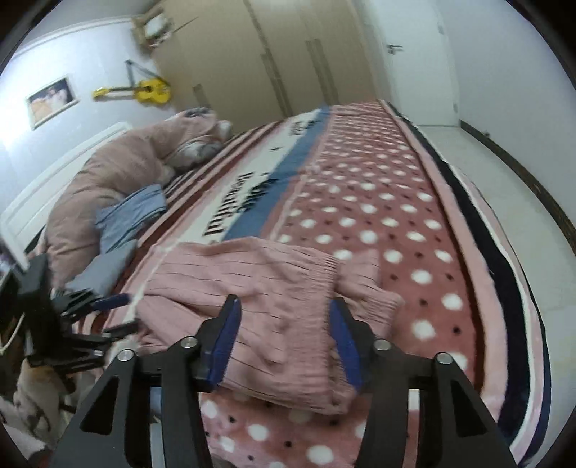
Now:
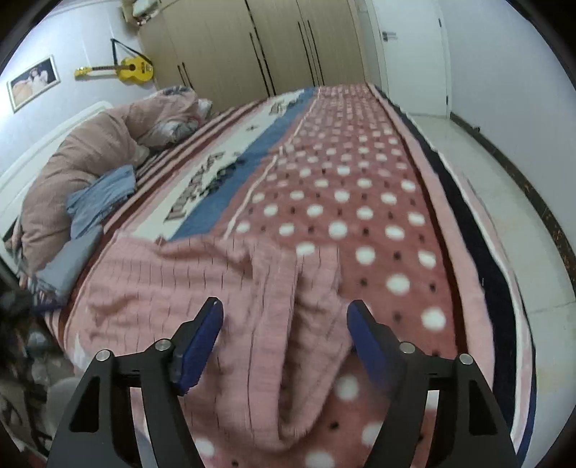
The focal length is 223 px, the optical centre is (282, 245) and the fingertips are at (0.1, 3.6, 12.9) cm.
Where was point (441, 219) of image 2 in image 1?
[453, 223]
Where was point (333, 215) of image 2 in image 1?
[362, 225]
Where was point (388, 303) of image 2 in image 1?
[415, 292]
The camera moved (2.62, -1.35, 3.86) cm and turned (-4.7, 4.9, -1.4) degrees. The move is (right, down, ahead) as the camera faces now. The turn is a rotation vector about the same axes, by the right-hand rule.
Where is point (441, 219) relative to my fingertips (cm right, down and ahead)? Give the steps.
Same point in image 1: (453, 223)
Lens distortion: too large to triangulate
Depth ≈ 20.3 cm
Right of the camera ≈ 17.9 cm
Down from the camera ≈ -3.0 cm
Offset = (right, down, depth) − fingertips = (17.9, -3.0, 20.3) − (0.1, 3.6, 12.9) = (17.8, -6.6, 7.4) cm
Between the fingers? no
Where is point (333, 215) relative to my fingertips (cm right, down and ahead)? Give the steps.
Same point in image 1: (362, 225)
Lens distortion: too large to triangulate
Depth ≈ 24.6 cm
Right of the camera = (x − centre x) × depth / focal length = (333 − 282) × 24.6 / 223 = 5.6 cm
Down from the camera = (y − centre y) × depth / focal length = (215 − 245) × 24.6 / 223 = -3.3 cm
Offset = (right, down, depth) − fingertips = (5.6, -3.3, 24.6) − (0.1, 3.6, 12.9) = (5.5, -6.9, 11.7) cm
Between the fingers? no
